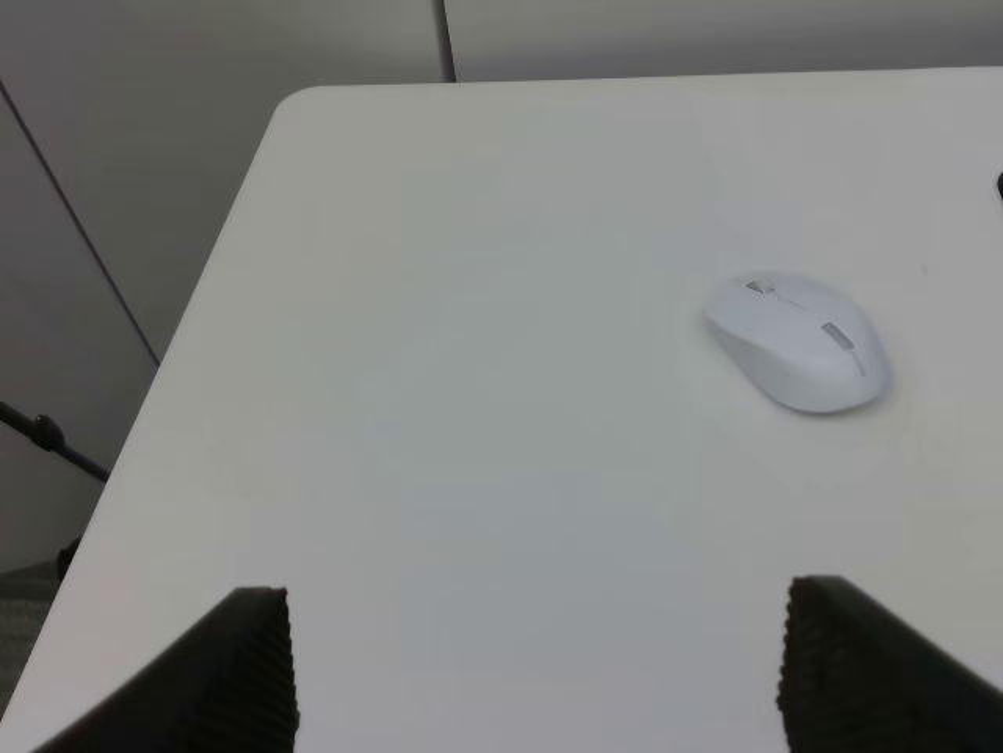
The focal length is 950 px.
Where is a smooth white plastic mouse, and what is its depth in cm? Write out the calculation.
Pixel: (800, 338)
Opposite edges: (757, 384), (845, 296)
Apparent span = √((845 − 757)² + (384 − 296)²) = 124 px
Real span ≈ 6.2 cm
Depth = focal length × real span / apparent span = 950 × 6.2 / 124 = 47.5 cm
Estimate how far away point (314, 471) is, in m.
0.45
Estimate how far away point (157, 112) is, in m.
0.73
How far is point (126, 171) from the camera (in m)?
0.78
